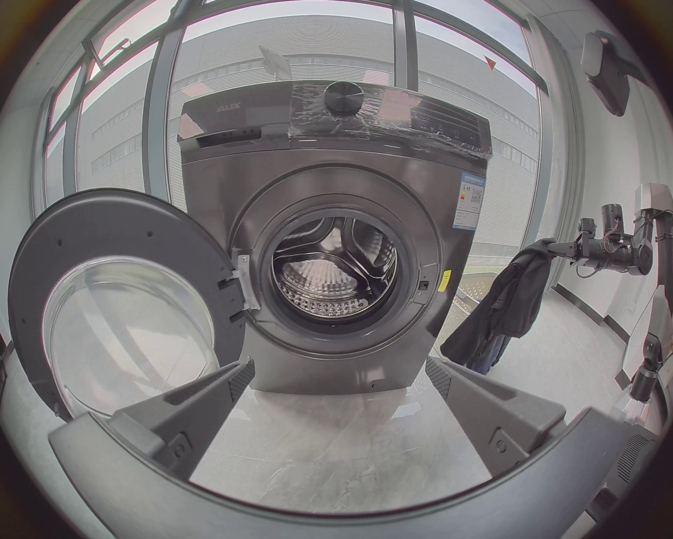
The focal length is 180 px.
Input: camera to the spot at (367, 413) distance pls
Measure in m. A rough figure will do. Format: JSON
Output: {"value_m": 0.52}
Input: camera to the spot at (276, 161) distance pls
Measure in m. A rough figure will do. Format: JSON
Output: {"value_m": 0.26}
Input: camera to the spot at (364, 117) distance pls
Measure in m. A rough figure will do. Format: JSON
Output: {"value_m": 0.23}
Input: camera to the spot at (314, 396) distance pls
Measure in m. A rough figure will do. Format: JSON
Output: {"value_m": 0.57}
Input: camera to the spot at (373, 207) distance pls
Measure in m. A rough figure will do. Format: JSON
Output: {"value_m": 0.31}
